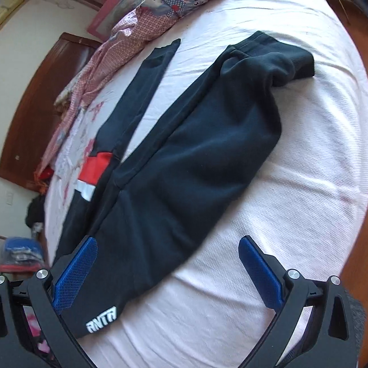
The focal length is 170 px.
The narrower strip at (139, 93) closer than the pants at (184, 158)? Write 1 for yes and 0 for no.

0

Compute the depth difference, point (38, 114) minus point (234, 310).

The depth of point (38, 114) exceeds that of point (234, 310) by 1078 mm.

Need to know the nearer one: point (235, 211) or point (286, 251).

From the camera's viewpoint, the closer of point (235, 211) and point (286, 251) is point (286, 251).

Is point (299, 258) nearer the camera than point (54, 149) is? Write 1 for yes and 0 for no.

1

Please report the distance between the lens and point (200, 288).

The distance from the camera to point (200, 288) comes out to 140 mm.

What's the as-the-crow-flies distance from the narrower strip at (139, 93) to point (200, 288)?

The narrower strip at (139, 93) and point (200, 288) are 367 mm apart.

